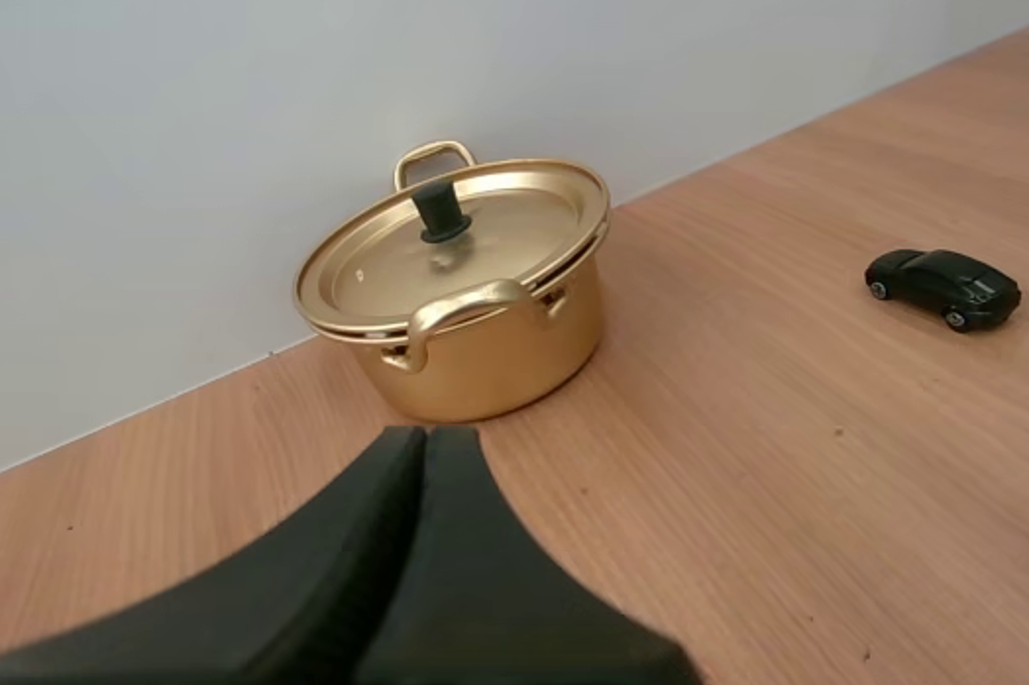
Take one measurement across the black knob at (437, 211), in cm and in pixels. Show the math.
Real size ~ 2.7 cm
Opposite edges: (426, 188), (451, 237)
Size in pixels = sqrt((451 - 426)**2 + (237 - 188)**2) = 55 px
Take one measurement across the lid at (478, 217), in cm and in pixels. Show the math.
Real size ~ 16.6 cm
Opposite edges: (299, 277), (597, 178)
Size in pixels = sqrt((597 - 299)**2 + (277 - 178)**2) = 314 px
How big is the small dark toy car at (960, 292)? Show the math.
Real size ~ 6.3 cm
Opposite edges: (877, 258), (1008, 313)
Size in pixels = sqrt((1008 - 877)**2 + (313 - 258)**2) = 142 px
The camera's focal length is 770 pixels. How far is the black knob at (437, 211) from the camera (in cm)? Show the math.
Distance = focal length * real size / size in pixels = 770 * 2.7 / 55 = 37.8 cm
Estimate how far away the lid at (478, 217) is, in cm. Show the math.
Distance = focal length * real size / size in pixels = 770 * 16.6 / 314 = 40.7 cm
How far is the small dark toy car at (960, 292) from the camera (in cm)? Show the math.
Distance = focal length * real size / size in pixels = 770 * 6.3 / 142 = 34.2 cm
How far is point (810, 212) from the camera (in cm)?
45.8
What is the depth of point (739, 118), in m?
0.554
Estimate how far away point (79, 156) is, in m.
0.417
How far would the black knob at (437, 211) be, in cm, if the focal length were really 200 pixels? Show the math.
Distance = focal length * real size / size in pixels = 200 * 2.7 / 55 = 9.8 cm
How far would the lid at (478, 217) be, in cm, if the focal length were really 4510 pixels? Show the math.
Distance = focal length * real size / size in pixels = 4510 * 16.6 / 314 = 238.4 cm
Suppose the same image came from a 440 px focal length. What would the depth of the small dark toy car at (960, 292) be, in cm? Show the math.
Distance = focal length * real size / size in pixels = 440 * 6.3 / 142 = 19.5 cm
